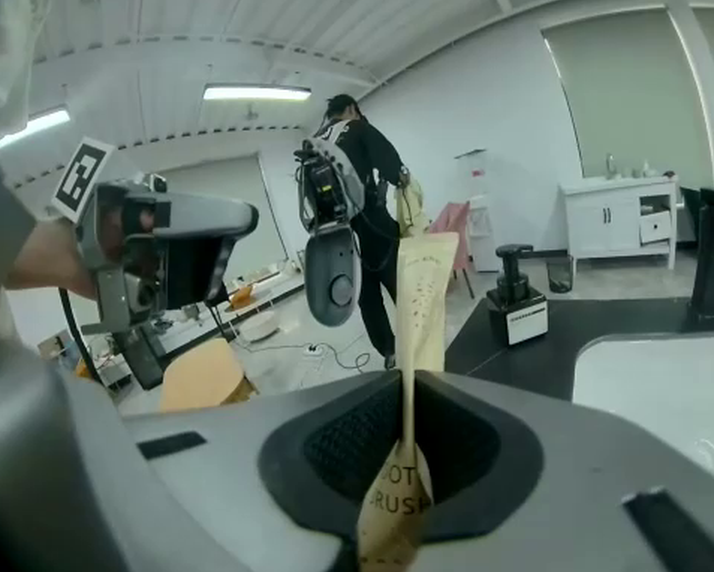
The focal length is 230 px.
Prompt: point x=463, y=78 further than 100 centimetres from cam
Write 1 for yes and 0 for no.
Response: 1

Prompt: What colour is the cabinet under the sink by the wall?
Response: White

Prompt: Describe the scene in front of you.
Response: You are holding a pale paper packet with dark printing on it between your gripper's jaws, in a bright room with white walls. A person in dark clothes stands further back near a pink chair, and a gripper-like device with a black-and-white marker is on the left. On the right there is a black surface with a black and white device on it, and a white sink cabinet stands against the wall behind.

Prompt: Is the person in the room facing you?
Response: No, they're turned away.

